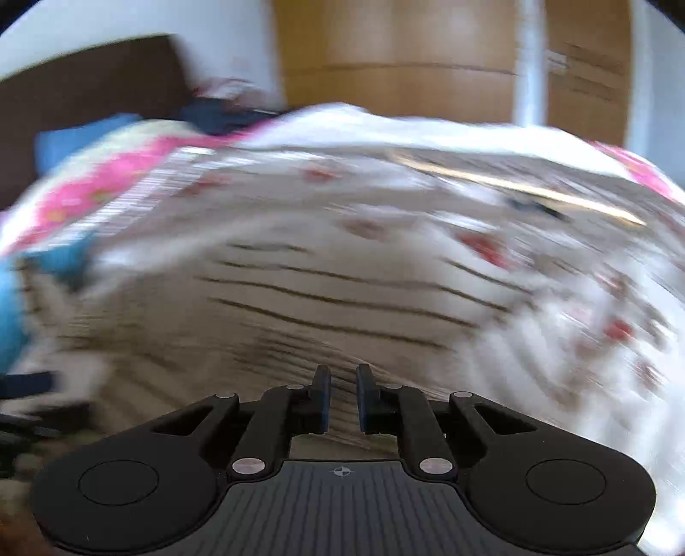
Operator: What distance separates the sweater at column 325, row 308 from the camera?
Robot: 261mm
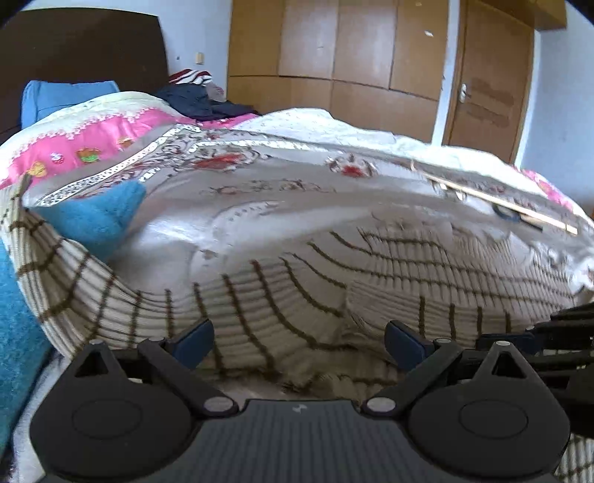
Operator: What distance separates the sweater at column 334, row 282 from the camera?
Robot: 222mm
